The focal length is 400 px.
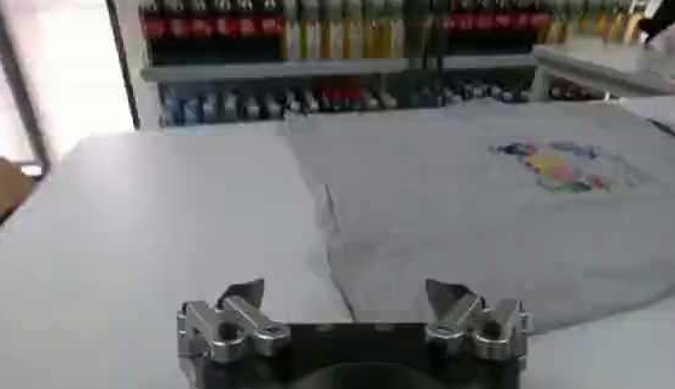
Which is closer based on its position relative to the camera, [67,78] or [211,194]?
[211,194]

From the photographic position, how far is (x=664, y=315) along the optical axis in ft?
0.957

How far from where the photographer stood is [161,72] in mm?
1228

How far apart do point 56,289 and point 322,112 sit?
1203mm

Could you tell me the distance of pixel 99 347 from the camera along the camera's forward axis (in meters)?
0.252

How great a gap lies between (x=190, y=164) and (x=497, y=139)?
0.422m

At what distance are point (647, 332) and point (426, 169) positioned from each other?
0.873ft

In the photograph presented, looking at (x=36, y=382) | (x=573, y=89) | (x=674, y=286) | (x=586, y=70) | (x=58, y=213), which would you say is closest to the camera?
(x=36, y=382)

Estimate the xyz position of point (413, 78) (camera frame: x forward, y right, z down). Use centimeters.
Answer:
(141.0, 26.5, -40.9)

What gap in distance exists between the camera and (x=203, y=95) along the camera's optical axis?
1.466 meters

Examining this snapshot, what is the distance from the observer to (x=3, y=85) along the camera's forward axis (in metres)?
1.693

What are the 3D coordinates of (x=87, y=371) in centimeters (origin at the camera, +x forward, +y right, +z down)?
(23.8, -15.3, 10.8)

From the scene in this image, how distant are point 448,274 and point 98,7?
1919mm

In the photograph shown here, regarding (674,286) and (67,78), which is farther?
(67,78)

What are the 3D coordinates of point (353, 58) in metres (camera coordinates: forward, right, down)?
(1.371, 0.055, -0.467)

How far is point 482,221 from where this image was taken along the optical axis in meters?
0.392

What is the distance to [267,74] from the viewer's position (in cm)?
131.1

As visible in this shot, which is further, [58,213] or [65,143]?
[65,143]

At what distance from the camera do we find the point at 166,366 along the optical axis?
24.2 cm

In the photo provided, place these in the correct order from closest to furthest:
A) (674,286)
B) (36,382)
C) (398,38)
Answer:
(36,382), (674,286), (398,38)

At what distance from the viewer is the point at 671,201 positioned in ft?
1.418

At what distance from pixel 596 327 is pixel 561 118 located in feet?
1.587

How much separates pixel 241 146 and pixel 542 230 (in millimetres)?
373
